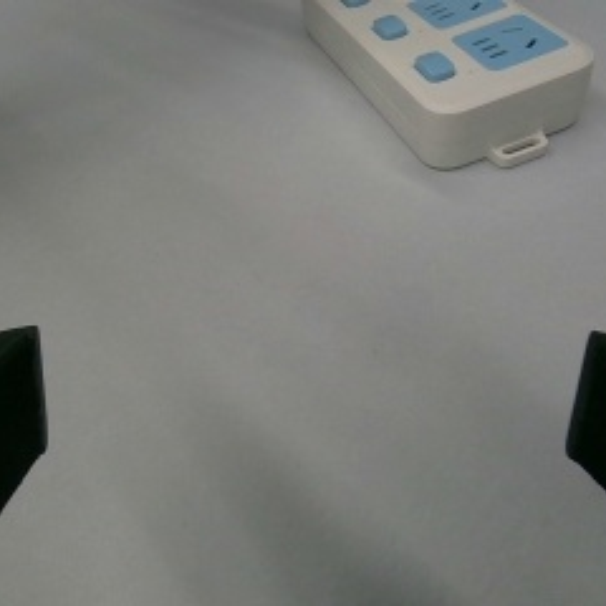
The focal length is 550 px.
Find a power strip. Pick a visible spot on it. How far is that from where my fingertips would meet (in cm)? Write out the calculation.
Where the fingertips would meet: pixel (292, 334), depth ≈ 11.2 cm
Power strip: pixel (470, 74), depth ≈ 21.7 cm
Forward = object depth - fingertip depth = 21.7 - 11.2 = 10.5 cm
Right of the fingertips ≈ 7.9 cm
Down from the fingertips ≈ -9.7 cm
Distance = √(forward² + right² + down²) = √(10.5² + 7.9² + (-9.7)²) = 16.3 cm
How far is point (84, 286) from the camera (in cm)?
23.5
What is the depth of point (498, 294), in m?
0.187
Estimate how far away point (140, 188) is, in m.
0.269
